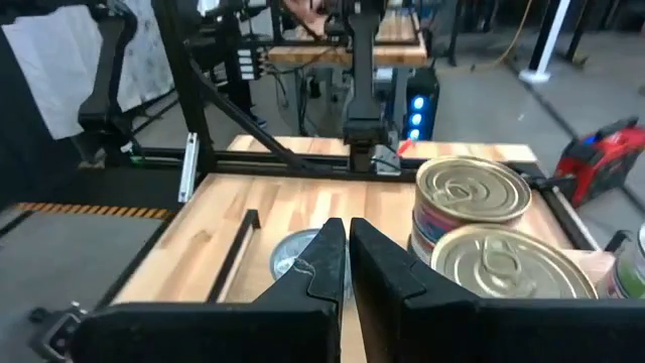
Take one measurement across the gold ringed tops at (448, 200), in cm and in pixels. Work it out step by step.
Actual size ≈ 9.4 cm
Endpoints: (413, 218), (512, 170)
Size in pixels = √((512 − 413)² + (218 − 170)²) = 110 px
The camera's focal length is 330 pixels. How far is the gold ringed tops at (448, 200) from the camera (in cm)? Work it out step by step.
Depth = focal length × actual size ÷ size in pixels = 330 × 9.4 ÷ 110 = 28.2 cm
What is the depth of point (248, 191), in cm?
72.7
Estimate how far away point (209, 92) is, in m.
0.67
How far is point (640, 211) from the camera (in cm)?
181.1
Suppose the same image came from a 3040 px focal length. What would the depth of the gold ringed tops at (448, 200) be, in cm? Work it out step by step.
Depth = focal length × actual size ÷ size in pixels = 3040 × 9.4 ÷ 110 = 259.8 cm
